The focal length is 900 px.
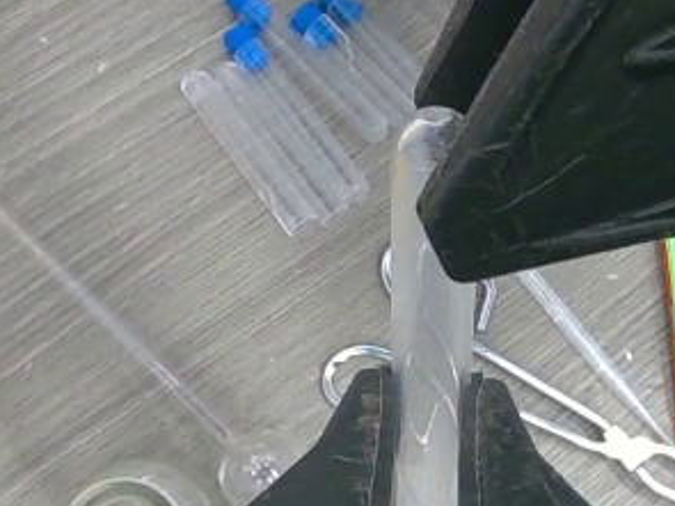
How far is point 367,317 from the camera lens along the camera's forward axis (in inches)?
13.92

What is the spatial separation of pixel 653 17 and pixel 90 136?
0.981 feet

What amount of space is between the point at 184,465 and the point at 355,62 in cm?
17.3

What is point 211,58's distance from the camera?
37.3 cm

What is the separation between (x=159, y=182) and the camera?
360 mm

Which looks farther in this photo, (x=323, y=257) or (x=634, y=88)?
(x=323, y=257)

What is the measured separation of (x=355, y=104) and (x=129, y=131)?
0.294ft

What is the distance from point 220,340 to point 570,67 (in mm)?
265

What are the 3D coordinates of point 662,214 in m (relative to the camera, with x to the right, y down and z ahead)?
(0.040, -0.005, 0.108)

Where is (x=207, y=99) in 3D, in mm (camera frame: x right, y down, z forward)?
(-50, -60, 363)

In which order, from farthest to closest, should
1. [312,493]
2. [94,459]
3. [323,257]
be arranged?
[323,257]
[94,459]
[312,493]

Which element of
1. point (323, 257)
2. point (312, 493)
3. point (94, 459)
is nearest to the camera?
point (312, 493)

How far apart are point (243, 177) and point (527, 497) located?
0.929 feet

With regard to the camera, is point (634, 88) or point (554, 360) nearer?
point (634, 88)

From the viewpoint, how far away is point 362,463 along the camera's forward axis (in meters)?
0.102

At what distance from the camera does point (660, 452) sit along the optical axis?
34.4 centimetres

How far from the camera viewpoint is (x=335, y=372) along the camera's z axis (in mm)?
348

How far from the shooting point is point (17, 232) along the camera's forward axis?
13.86 inches

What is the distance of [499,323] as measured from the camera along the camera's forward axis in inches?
14.04

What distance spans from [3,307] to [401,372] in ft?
0.803

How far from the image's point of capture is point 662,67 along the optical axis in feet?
0.313

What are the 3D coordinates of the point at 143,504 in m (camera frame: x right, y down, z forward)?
(-0.055, 0.071, 0.258)
